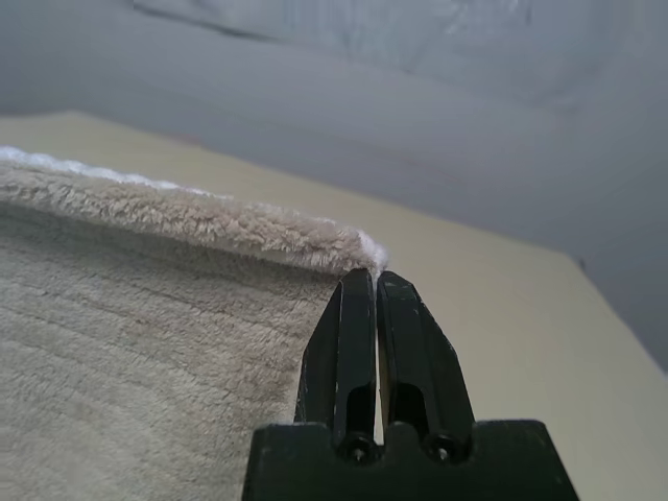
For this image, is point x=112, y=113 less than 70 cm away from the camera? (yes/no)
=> no
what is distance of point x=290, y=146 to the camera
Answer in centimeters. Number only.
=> 111.3
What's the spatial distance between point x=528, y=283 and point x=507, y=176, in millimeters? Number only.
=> 376
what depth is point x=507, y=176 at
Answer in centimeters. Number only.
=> 101.1
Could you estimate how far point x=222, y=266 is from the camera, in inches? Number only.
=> 6.6
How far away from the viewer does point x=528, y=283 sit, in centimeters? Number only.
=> 73.6
